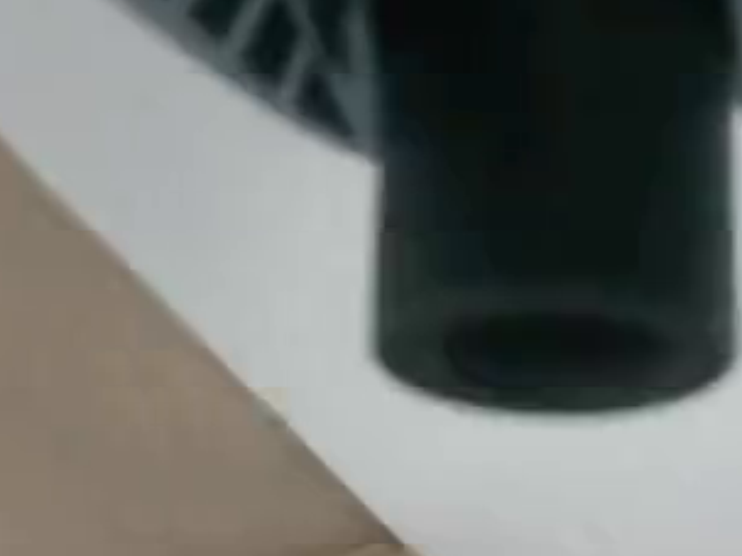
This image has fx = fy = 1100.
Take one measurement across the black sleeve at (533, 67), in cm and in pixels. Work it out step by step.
Actual size ≈ 2.1 cm
Edge pixels: (378, 67), (738, 67)
Size in the image = 738 - 378 = 360 px
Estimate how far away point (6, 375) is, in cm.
28.2
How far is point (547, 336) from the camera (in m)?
0.07
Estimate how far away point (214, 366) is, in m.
0.29
